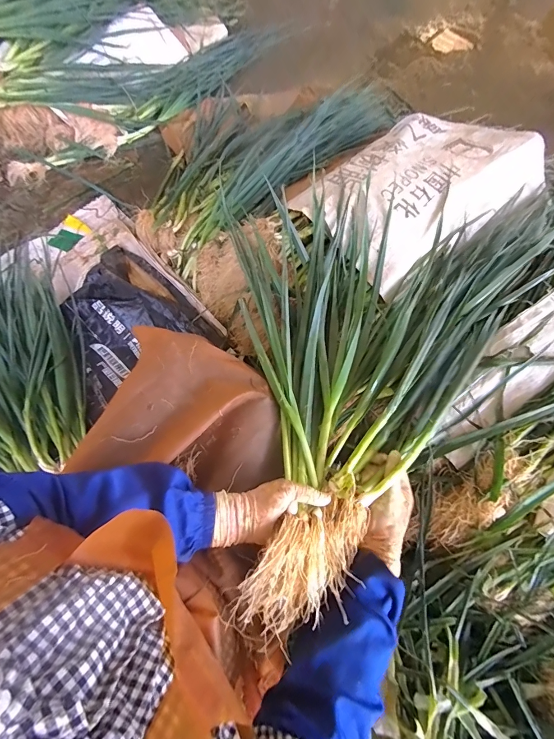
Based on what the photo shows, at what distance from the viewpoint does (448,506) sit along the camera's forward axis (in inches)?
22.18

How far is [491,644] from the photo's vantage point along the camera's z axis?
0.542 metres

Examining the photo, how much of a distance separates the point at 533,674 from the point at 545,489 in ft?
0.894

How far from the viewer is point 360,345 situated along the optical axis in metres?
0.598

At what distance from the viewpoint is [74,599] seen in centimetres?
23.1

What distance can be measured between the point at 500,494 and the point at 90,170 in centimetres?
147.2

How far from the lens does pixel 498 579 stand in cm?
53.5

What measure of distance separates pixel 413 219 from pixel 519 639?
2.393 feet

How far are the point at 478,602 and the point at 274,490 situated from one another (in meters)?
0.387

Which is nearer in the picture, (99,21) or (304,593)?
(304,593)

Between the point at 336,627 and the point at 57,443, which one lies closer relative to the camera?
the point at 336,627

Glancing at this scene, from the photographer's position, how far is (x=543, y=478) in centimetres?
54.4

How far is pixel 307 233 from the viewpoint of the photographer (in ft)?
2.298

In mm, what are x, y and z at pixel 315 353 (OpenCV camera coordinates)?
(63, -26, 580)

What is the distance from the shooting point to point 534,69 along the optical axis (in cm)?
131.9

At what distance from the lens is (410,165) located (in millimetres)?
747

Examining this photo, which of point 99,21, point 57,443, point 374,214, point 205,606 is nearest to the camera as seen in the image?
point 205,606

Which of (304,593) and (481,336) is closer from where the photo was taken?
(304,593)

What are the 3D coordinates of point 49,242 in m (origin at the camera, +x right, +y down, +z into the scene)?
(-0.693, -0.388, 1.085)

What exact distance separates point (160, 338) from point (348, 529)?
1.349 feet

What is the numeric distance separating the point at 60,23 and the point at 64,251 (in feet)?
2.237

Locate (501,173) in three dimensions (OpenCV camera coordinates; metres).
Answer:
(0.469, -0.410, 0.743)

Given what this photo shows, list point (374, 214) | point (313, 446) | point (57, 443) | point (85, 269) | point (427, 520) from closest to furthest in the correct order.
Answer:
point (313, 446)
point (427, 520)
point (374, 214)
point (57, 443)
point (85, 269)
